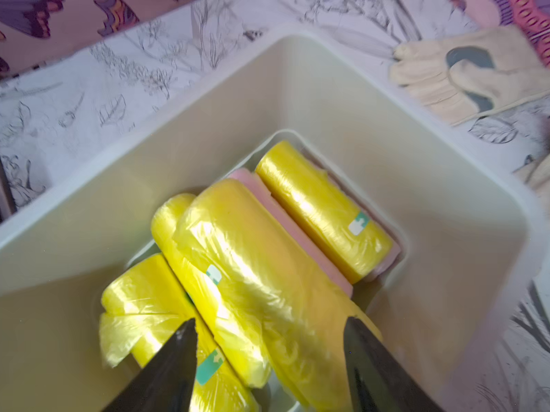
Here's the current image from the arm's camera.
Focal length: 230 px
How far back from the lens is the spot at pixel (300, 144)? [inches] No need to be exact. Answer in JSON.
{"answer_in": 10}

Would you say the storage box at pixel (197, 117) sits under 3 in away from the camera? Answer in JSON.
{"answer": false}

Camera distance of the spot at pixel (387, 86)? [inches] No need to be exact. Answer in JSON.
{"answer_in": 6}

Can you see whether the spot at pixel (369, 132) or the spot at pixel (316, 154) is farther from the camera? Answer in JSON.
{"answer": "spot at pixel (316, 154)"}

dist the storage box at pixel (197, 117) to the spot at pixel (300, 144)? [inches] No need to be exact. Answer in JSON.
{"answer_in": 5}

Next, the distance between the spot at pixel (387, 86) and the spot at pixel (480, 300). [inches] No need to be exact. Answer in JSON.
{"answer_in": 5}

How far away from the viewer does the spot at pixel (58, 333) sit? [inches] No need to be exact. Answer in JSON.
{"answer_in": 6}

Which is farther away in this picture, the spot at pixel (122, 108) or the spot at pixel (480, 300)? Answer in JSON.
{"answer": "spot at pixel (122, 108)"}

